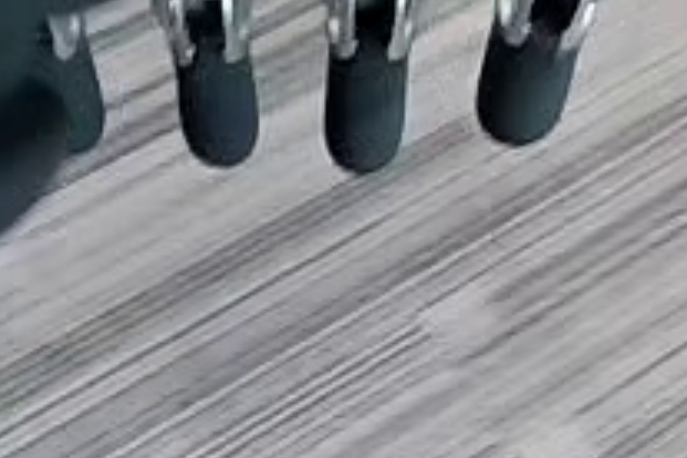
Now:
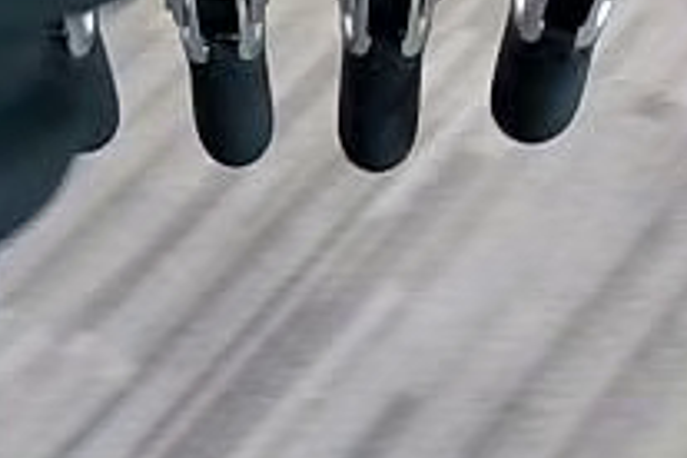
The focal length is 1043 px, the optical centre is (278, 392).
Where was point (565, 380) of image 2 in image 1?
[633, 169]
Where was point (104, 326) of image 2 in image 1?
out of view
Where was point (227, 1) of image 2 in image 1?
on the gripper
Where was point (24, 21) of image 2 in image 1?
on the gripper
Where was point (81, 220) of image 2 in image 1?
out of view
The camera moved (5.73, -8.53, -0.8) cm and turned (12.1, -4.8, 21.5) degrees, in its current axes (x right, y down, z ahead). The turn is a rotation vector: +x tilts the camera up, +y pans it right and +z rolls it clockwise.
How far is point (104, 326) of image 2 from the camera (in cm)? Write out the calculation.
Match in image 1: out of view, so can't triangulate
Depth ≈ 84.6 cm
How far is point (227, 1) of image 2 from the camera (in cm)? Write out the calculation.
Match in image 1: it moves with the camera, so can't triangulate
Depth ≈ 15.8 cm
